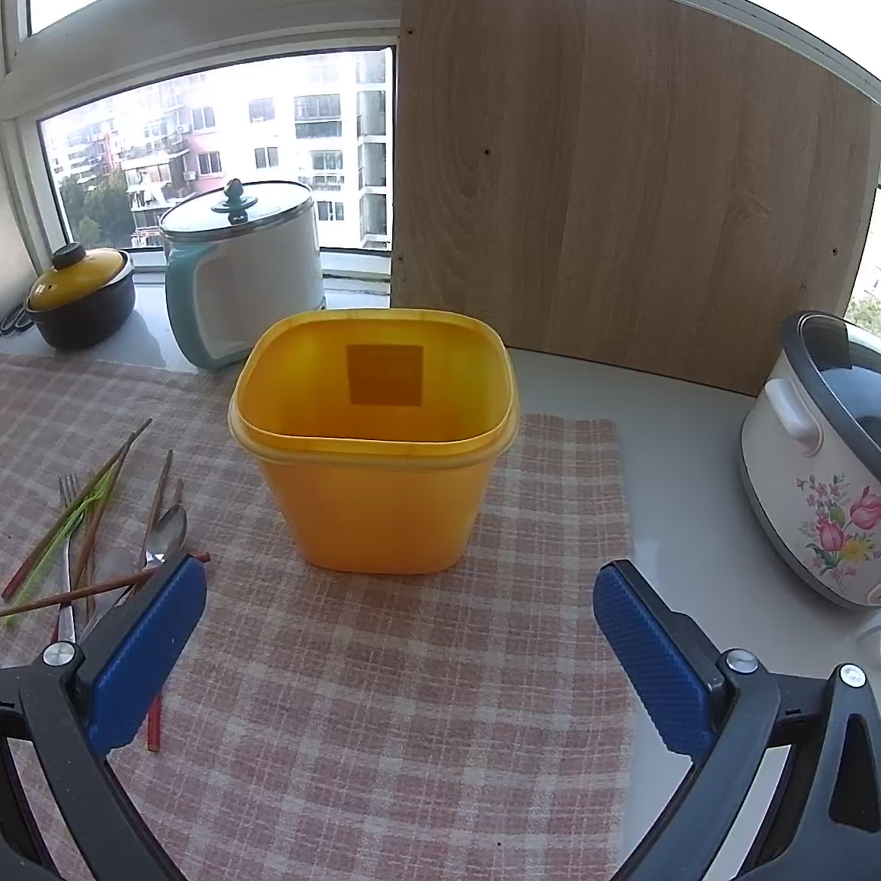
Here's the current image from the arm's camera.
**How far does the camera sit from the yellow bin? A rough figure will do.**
32 cm

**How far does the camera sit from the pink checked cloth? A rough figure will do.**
24 cm

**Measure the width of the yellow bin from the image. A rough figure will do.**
13 cm

